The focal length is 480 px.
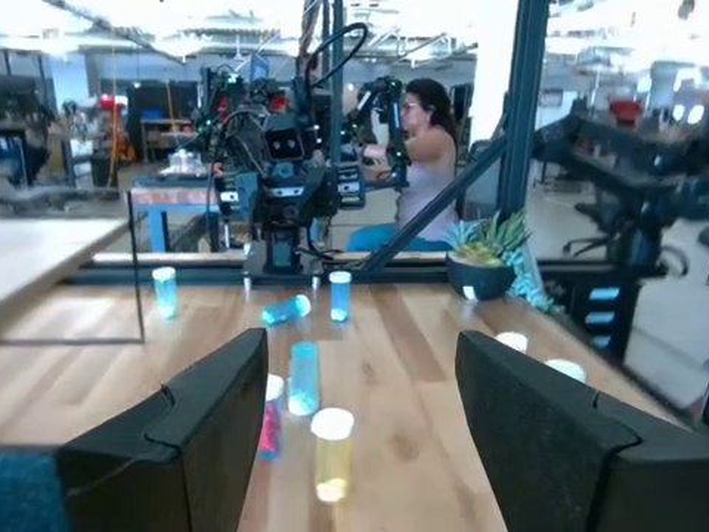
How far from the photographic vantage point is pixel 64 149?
4.10 metres

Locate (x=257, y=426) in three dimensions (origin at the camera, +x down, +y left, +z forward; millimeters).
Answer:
(32, 19, 94)

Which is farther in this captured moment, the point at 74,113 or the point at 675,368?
the point at 74,113

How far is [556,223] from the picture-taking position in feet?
13.35

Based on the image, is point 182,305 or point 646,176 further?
point 646,176

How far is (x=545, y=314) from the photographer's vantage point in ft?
2.19

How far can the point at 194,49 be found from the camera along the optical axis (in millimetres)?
3952

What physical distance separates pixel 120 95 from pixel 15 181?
1223 millimetres

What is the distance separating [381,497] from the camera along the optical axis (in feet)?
1.09

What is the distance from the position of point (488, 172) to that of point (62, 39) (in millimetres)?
4485

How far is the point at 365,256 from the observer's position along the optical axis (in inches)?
31.50

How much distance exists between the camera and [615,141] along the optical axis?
0.84m

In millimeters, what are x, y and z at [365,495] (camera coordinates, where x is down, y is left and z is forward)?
(161, -7, 333)

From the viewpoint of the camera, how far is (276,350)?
54.1 centimetres

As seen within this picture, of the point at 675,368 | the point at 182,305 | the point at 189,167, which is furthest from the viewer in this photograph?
the point at 675,368

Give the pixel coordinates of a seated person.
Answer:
(421, 148)

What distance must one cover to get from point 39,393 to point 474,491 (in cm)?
39.8

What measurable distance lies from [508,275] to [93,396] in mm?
543
